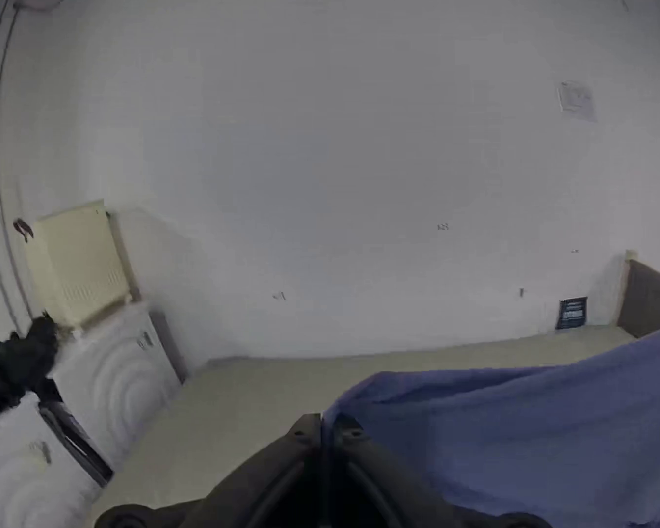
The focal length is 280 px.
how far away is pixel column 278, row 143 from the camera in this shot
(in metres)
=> approx. 0.910 metres
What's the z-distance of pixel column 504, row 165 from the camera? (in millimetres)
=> approx. 835 millimetres
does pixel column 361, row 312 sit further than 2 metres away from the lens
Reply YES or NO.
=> NO
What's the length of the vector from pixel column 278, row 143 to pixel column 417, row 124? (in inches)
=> approx. 18.6 inches
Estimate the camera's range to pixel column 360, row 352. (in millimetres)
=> approx. 1093 millimetres
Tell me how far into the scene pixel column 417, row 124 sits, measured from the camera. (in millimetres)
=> approx. 841 millimetres
